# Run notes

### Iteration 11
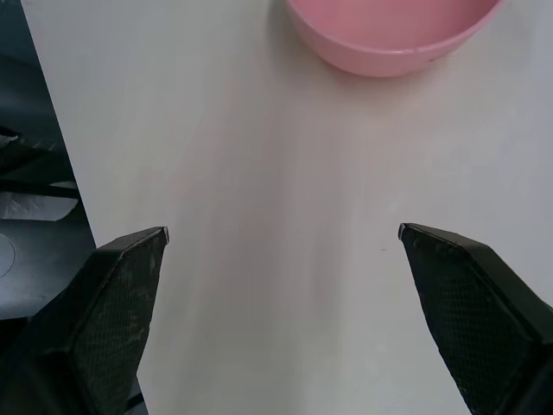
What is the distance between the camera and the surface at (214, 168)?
22.9 centimetres.

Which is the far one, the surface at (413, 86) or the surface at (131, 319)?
The surface at (413, 86).

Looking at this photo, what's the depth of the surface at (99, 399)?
6.3 centimetres.

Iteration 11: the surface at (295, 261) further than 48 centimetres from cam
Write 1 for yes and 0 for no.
0


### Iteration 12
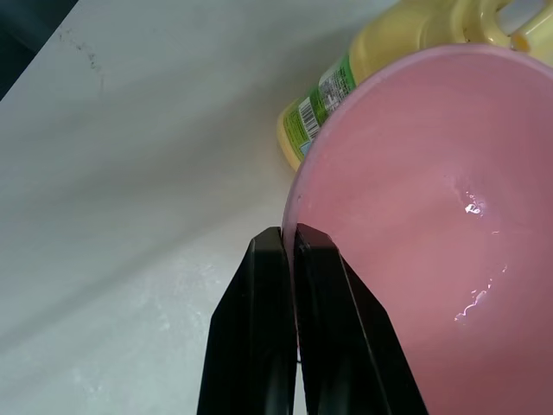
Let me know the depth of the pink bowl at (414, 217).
14.2 centimetres.

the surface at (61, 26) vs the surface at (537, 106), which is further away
The surface at (61, 26).

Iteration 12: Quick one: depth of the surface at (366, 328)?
6.3 centimetres.

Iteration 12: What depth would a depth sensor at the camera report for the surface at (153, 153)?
25.2 centimetres.

